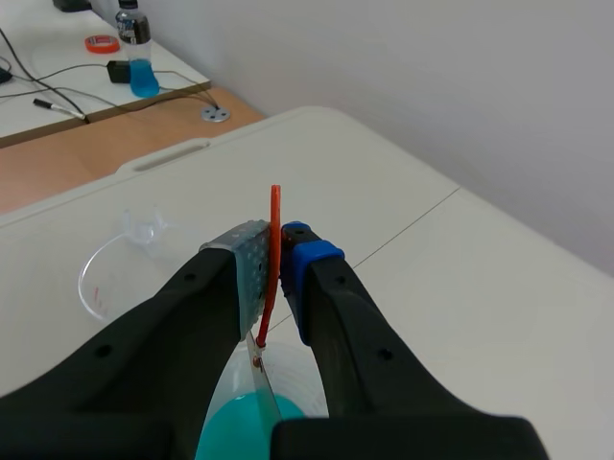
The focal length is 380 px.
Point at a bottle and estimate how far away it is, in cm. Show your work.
Position in the image: (132, 24)
Opposite edges: (125, 50), (150, 45)
Size in pixels = sqrt((150 - 125)**2 + (50 - 45)**2) = 25 px
True size ~ 5.8 cm
Distance = focal length * true size / size in pixels = 380 * 5.8 / 25 = 88.2 cm
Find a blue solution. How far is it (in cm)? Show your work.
Position in the image: (144, 83)
Opposite edges: (144, 59), (145, 96)
Size in pixels = sqrt((145 - 144)**2 + (96 - 59)**2) = 37 px
True size ~ 8.8 cm
Distance = focal length * true size / size in pixels = 380 * 8.8 / 37 = 90.4 cm
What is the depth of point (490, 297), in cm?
38.9
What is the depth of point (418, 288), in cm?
38.6
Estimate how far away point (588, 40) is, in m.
0.445
